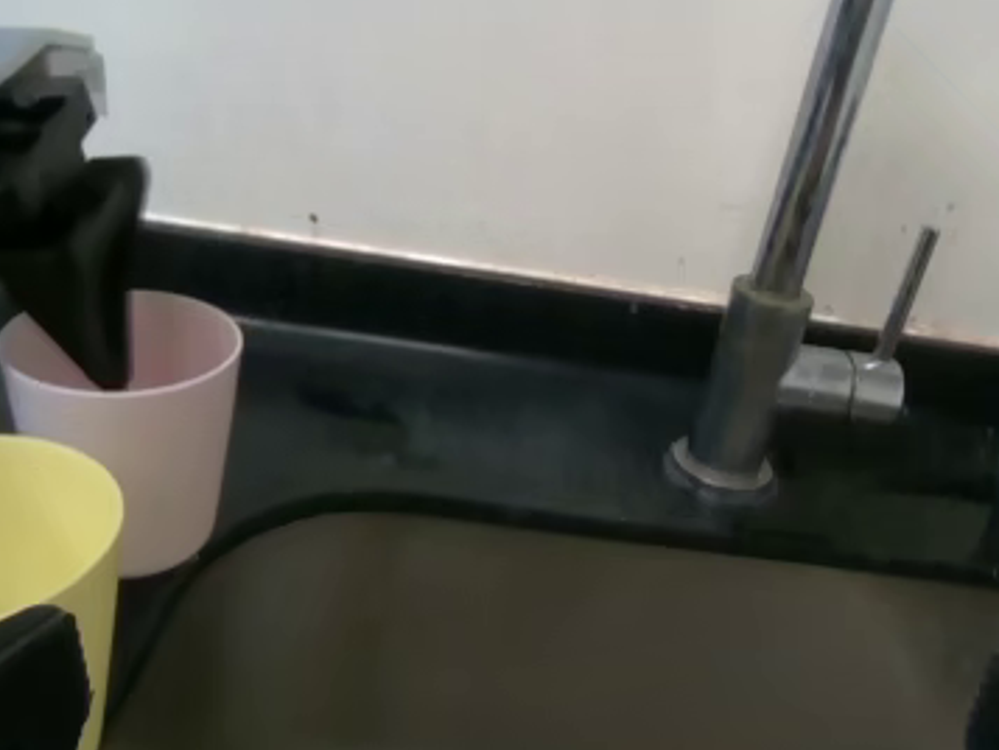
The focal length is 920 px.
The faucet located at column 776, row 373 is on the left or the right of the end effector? right
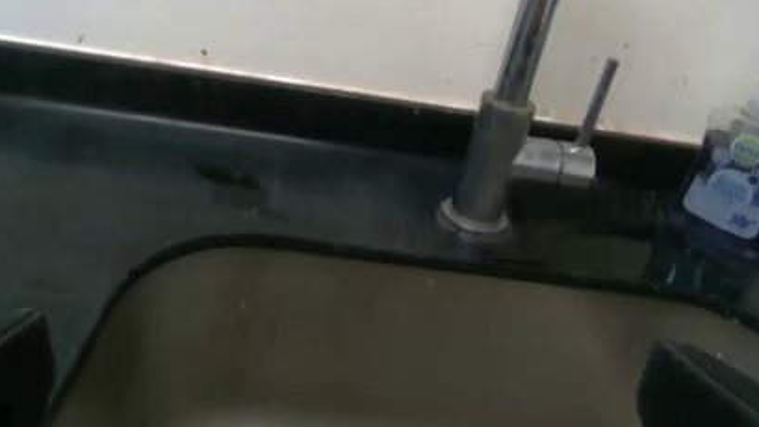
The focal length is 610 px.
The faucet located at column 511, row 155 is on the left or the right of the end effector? right
